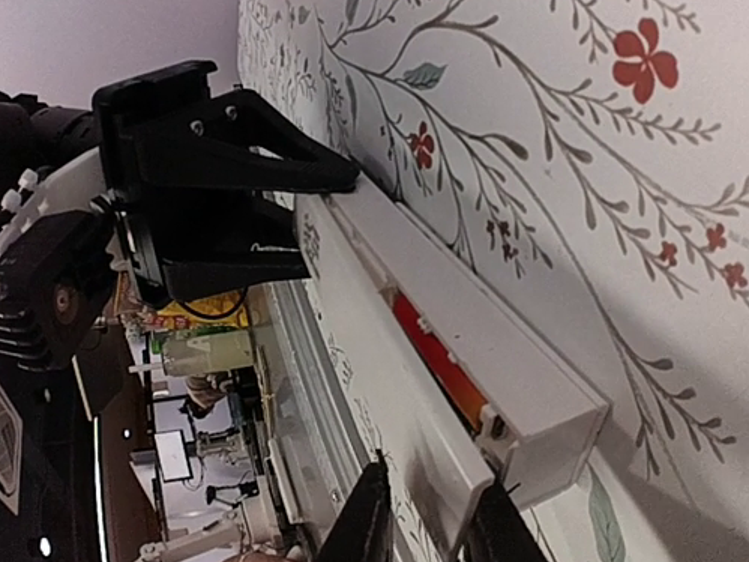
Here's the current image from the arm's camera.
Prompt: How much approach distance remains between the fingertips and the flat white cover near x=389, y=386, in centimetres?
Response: 1.9

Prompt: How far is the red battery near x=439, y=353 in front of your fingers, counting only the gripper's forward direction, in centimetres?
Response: 2.0

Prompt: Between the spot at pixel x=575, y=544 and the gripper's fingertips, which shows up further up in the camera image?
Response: The gripper's fingertips.

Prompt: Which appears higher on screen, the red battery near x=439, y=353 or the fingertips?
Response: The red battery near x=439, y=353.

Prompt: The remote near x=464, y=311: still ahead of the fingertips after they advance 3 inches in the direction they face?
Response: No.

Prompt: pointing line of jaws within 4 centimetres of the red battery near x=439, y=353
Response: Yes.

